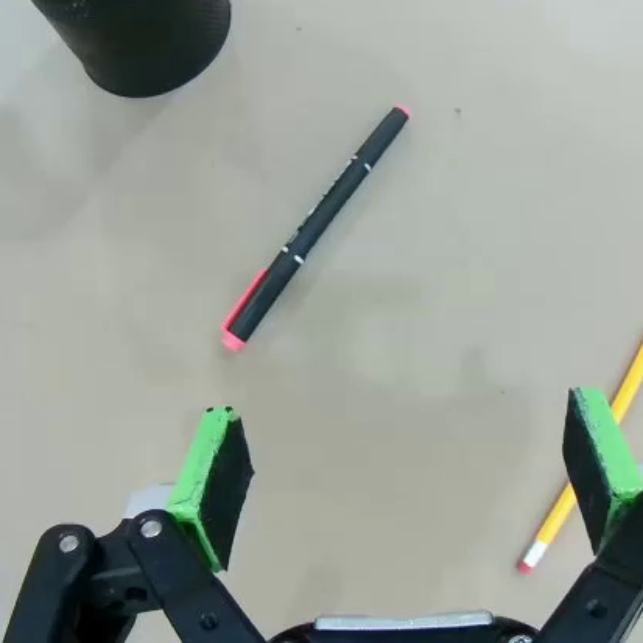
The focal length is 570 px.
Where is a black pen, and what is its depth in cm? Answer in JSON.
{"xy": [268, 284], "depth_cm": 23.6}
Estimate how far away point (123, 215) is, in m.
0.24
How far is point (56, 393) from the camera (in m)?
0.22
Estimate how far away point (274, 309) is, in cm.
24.2
